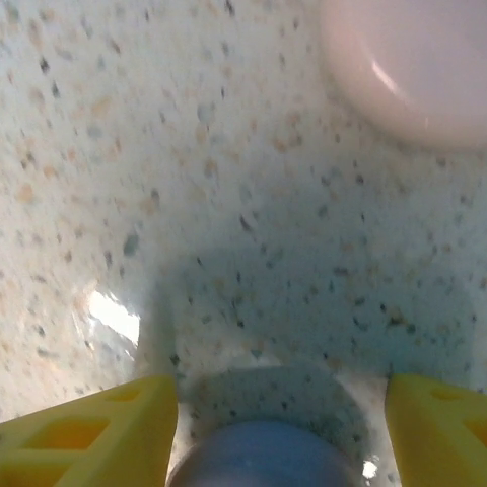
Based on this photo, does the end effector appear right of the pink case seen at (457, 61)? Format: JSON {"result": false}
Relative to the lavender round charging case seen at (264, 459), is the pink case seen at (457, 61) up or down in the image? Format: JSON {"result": "up"}
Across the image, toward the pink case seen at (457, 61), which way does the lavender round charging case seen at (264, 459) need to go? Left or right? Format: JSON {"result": "right"}
